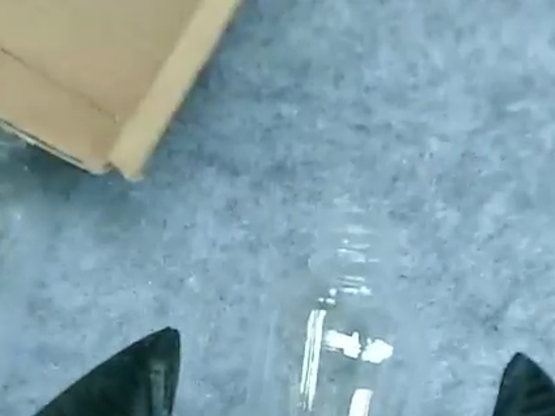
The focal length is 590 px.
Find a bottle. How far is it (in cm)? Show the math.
Location: (330, 380)
Edges: (253, 370), (413, 389)
Size in the image = sqrt((413 - 253)^2 + (389 - 370)^2) = 161 px
Actual size ≈ 4.6 cm
Depth = focal length * actual size / size in the image = 590 * 4.6 / 161 = 16.9 cm
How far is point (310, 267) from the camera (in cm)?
15.8
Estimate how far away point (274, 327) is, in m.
0.16
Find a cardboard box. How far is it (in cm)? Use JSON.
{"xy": [77, 30], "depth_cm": 13.8}
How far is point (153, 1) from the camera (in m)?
0.14
